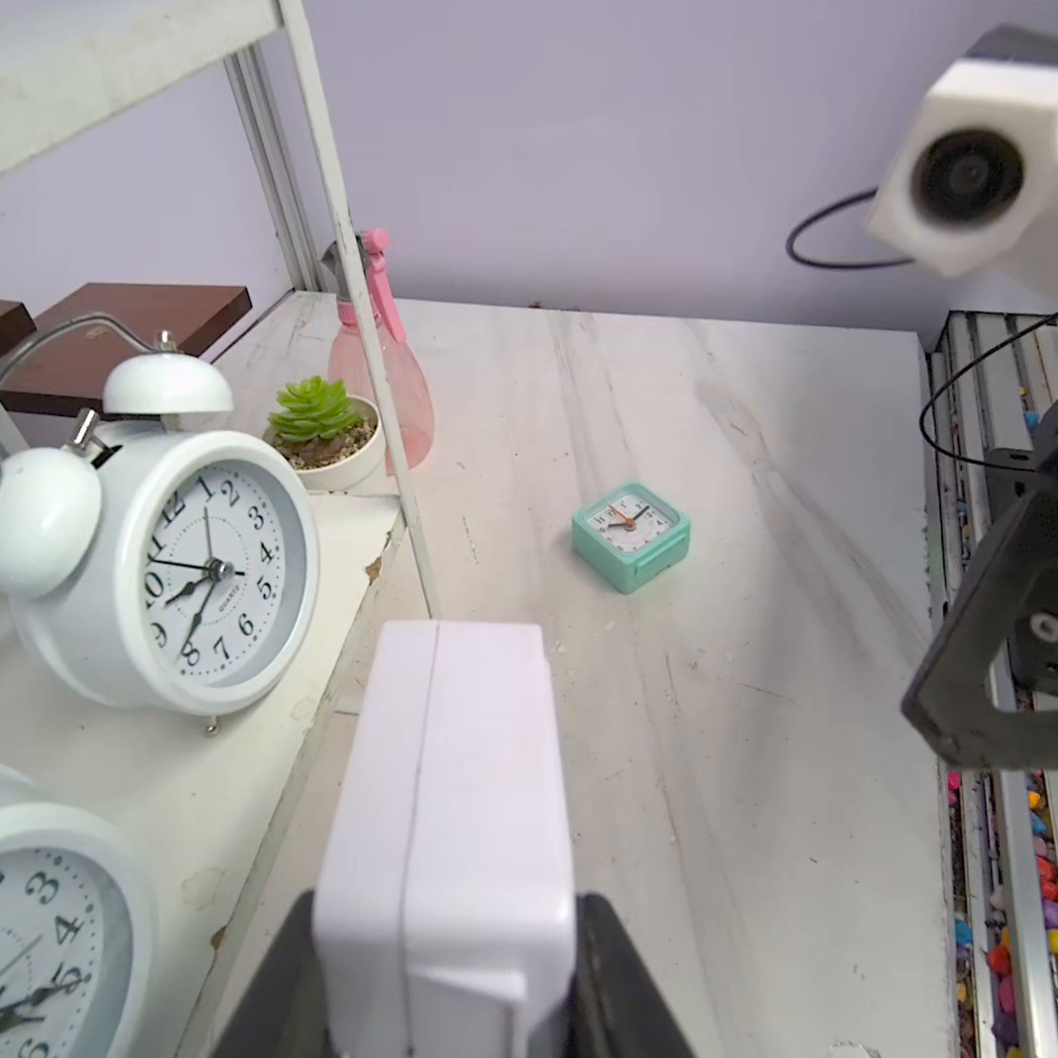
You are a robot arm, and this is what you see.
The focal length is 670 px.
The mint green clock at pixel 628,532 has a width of 7.0 cm.
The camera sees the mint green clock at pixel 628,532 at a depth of 46.0 cm.
